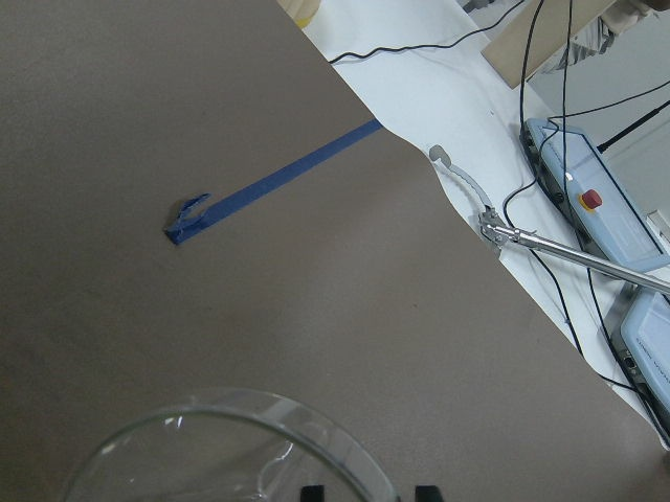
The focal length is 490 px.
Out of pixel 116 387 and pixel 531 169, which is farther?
pixel 531 169

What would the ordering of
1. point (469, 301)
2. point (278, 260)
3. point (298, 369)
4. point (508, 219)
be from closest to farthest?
1. point (298, 369)
2. point (278, 260)
3. point (469, 301)
4. point (508, 219)

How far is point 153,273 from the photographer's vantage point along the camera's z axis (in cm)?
23.3

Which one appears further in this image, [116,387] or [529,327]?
[529,327]

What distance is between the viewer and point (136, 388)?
204 millimetres

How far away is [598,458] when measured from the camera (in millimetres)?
349

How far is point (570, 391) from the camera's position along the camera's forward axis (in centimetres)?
36.8

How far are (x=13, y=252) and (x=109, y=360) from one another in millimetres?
60

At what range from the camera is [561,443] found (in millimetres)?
335

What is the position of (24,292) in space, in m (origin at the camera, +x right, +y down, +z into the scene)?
(-0.127, 0.016, 0.198)

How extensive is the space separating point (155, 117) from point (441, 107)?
504mm

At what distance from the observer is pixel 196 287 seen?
0.242 metres

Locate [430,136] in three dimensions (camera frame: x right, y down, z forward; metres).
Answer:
(0.125, -0.154, 0.639)

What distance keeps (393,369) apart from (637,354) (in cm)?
46.5

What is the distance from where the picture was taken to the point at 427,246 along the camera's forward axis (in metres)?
0.360

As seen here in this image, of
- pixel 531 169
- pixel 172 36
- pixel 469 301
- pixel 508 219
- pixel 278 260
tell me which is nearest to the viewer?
pixel 278 260

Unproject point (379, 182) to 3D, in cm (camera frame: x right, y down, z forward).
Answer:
(3.3, -5.3, 36.3)

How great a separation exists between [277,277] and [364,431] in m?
0.094

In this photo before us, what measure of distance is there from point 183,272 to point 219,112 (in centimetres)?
12.0

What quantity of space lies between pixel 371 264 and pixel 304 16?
15.18 inches

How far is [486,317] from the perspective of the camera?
35.7cm

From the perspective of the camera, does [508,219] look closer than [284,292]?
No

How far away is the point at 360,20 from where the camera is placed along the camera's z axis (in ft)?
2.257
